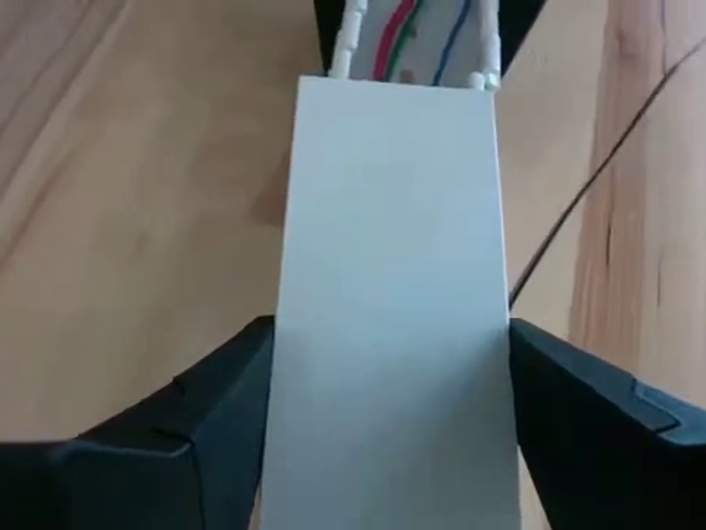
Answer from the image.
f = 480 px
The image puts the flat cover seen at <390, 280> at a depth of 9 cm.
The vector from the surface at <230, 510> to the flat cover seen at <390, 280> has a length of 5 cm.
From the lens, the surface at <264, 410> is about 9 cm away.
